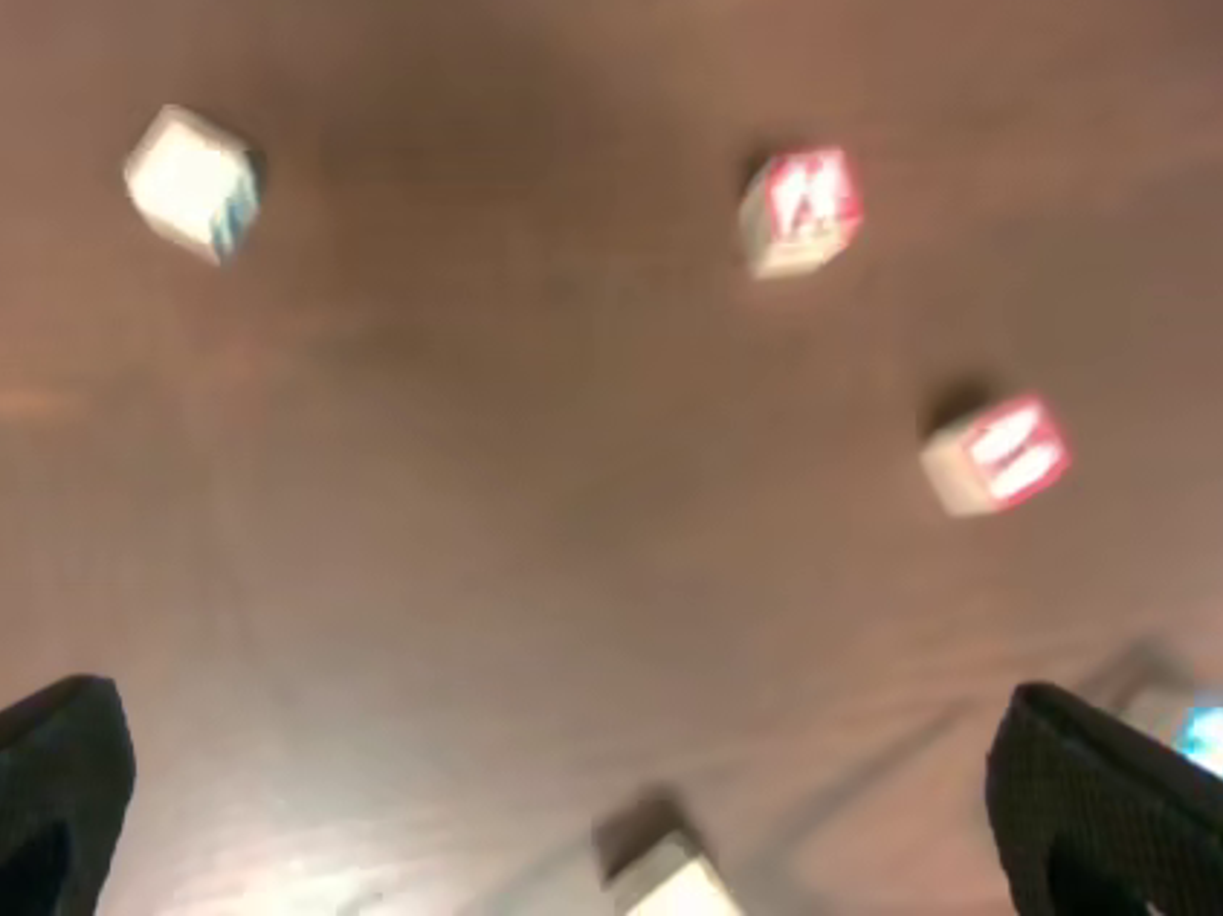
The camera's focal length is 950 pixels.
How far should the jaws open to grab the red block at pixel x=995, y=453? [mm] That'd be about 49 mm.
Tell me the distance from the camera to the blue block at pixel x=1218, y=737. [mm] Roughly 330 mm.
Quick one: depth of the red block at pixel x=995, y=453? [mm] 334 mm.
